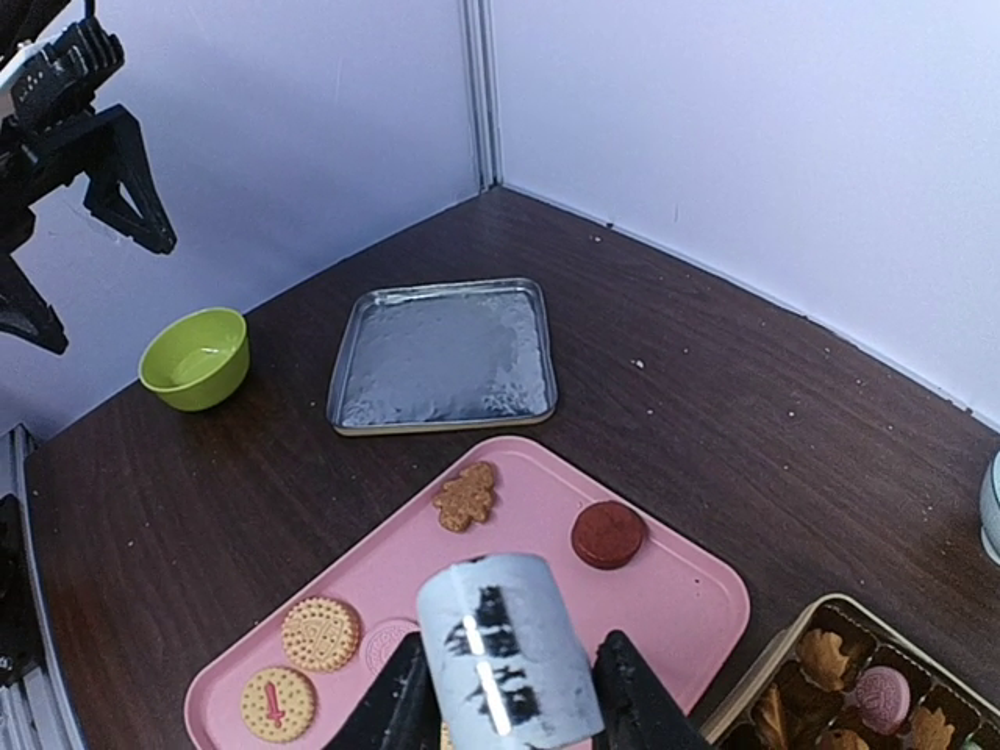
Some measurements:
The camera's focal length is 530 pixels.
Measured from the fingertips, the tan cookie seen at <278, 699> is 248 mm away.
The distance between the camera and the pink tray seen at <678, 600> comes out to 291 mm.
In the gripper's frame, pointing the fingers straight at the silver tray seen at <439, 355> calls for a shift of 63 mm to the left and 87 mm down.
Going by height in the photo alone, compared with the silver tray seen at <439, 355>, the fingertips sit lower.
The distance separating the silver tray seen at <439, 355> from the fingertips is 385 mm.
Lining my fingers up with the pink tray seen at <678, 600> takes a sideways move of 102 mm to the right.
